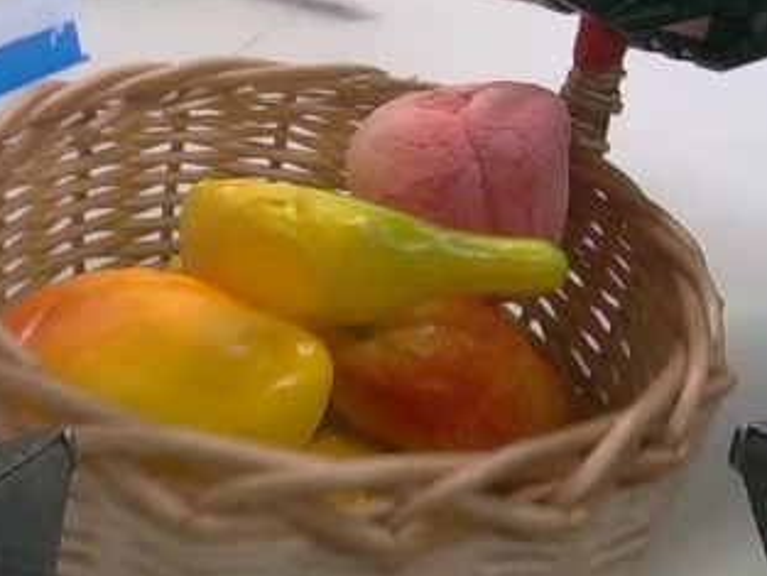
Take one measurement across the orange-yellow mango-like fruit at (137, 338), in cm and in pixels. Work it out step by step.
True size ≈ 7.6 cm
Endpoints: (23, 300), (327, 401)
Size in pixels = √((327 - 23)² + (401 - 300)²) = 320 px
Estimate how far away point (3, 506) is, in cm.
8.2
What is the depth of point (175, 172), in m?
0.314
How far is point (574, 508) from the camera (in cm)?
17.3
